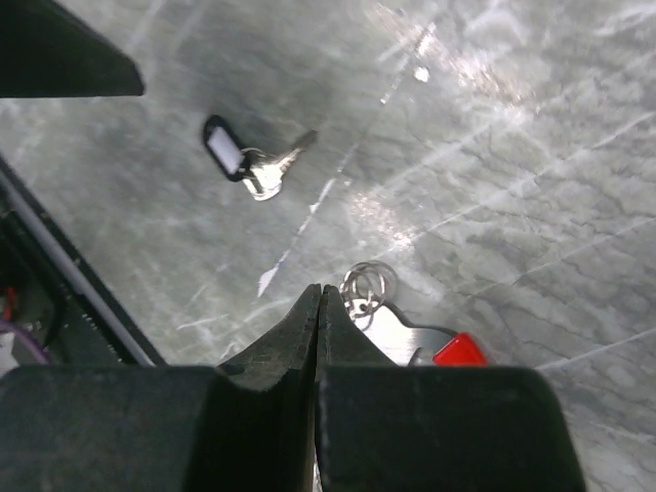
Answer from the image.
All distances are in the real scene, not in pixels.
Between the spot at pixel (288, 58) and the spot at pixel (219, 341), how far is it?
18 cm.

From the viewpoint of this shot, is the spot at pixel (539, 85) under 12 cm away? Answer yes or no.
No.

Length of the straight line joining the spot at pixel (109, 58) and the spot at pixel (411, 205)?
14 cm.

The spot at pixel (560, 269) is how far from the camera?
17 cm.

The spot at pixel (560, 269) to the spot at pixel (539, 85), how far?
8 cm.

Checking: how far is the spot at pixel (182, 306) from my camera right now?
28 cm.

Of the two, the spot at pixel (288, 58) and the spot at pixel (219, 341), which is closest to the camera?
The spot at pixel (288, 58).

